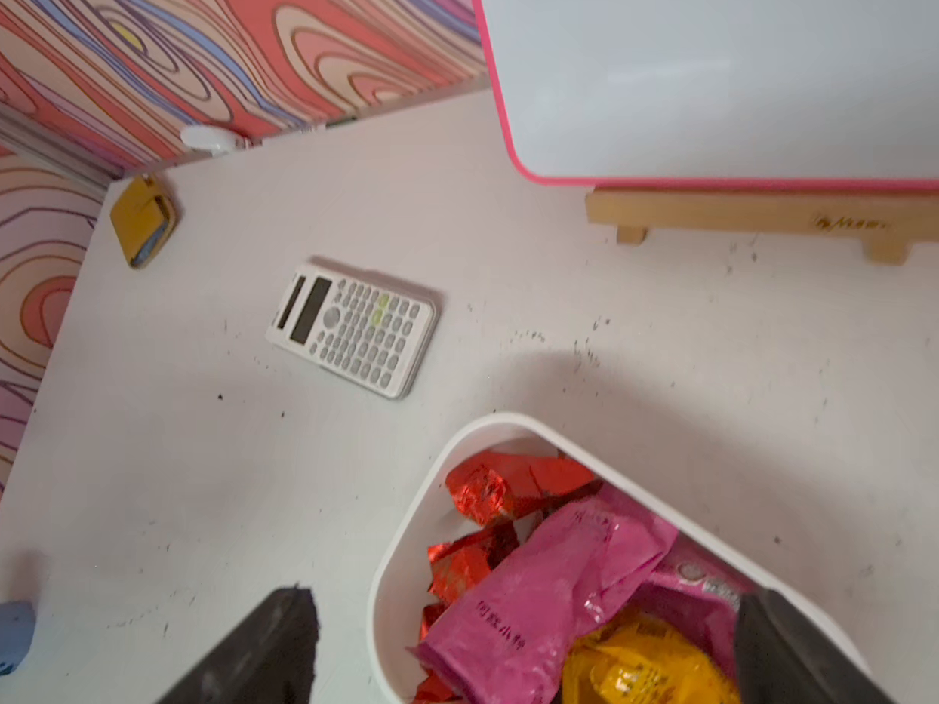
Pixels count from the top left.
How much further along its pointing direction must the tool tip go to reach the level of the pink tea bag at x=496, y=644?
=> ~0.077 m
The pink tea bag at x=496, y=644 sits on which side of the fingers, left or right?
=> left
How far should you strafe to line up with the shallow white plastic storage box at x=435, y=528?
=> left 0.069 m
The shallow white plastic storage box: still ahead of the fingertips after they advance 0.4 m in the direction they face?
=> no
